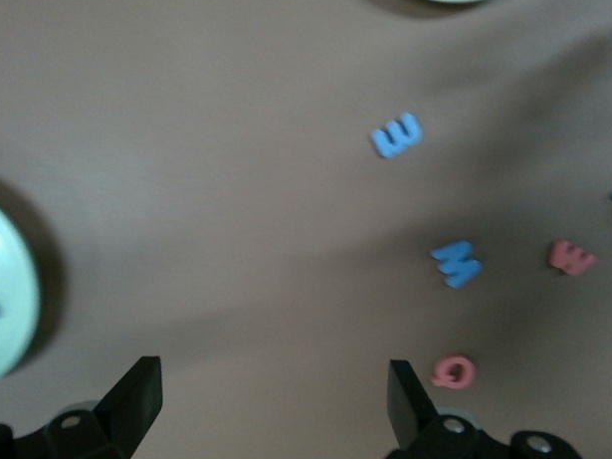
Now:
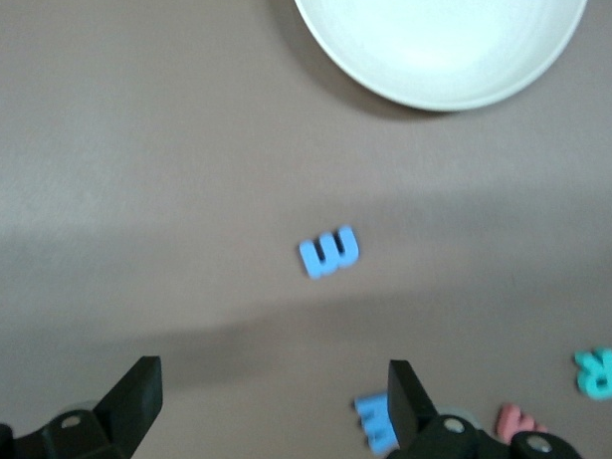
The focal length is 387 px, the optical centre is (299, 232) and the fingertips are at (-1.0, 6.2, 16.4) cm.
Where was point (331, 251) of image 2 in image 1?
[398, 134]
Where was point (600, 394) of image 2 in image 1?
out of view
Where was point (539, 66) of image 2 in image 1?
out of view
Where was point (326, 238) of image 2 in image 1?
[392, 125]
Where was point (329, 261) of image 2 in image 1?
[399, 142]
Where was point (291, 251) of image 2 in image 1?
[364, 140]
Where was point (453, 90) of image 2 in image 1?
out of view
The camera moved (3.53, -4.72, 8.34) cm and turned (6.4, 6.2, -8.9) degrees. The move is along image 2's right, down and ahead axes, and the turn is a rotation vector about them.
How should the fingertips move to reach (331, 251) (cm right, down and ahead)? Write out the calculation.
Match in image 1: (398, 134)
Lens distortion: small
Without the rotation = (398, 134) rotated by (-6.4, -6.2, 8.9) degrees = (363, 193)
Disparity in y = 193 - 251 = -58 px
Pixels from centre = 193 - 232 = -39 px
Depth = (focal length × move down - pixels from centre × move ahead) / disparity = (387 × (-4.72) - (-39) × 8.34) / (-58) = (-1826.64 - (-325.26)) / (-58) = -1501.38 / (-58) = 25.9 cm
Right of the camera = (x - centre x) × depth / focal length = (331 - 299) × 25.9 / 387 = 2.1 cm
Down from the camera = (y - centre y) × depth / focal length = (251 - 232) × 25.9 / 387 = 1.3 cm
From the fingertips = (right, down, depth) - fingertips = (2.1, 1.3, 25.9) - (-1.0, 6.2, 16.4) = (3.1, -4.9, 9.5) cm
Between the fingers? no
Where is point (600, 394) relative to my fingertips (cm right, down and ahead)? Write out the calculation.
Match in image 1: out of view, so can't triangulate
Depth by eye ≈ 28.4 cm
Right of the camera ≈ 22.3 cm
Down from the camera ≈ 12.1 cm
From the fingertips = (right, down, depth) - fingertips = (22.3, 12.1, 28.4) - (-1.0, 6.2, 16.4) = (23.3, 5.9, 12.0) cm
Between the fingers? no
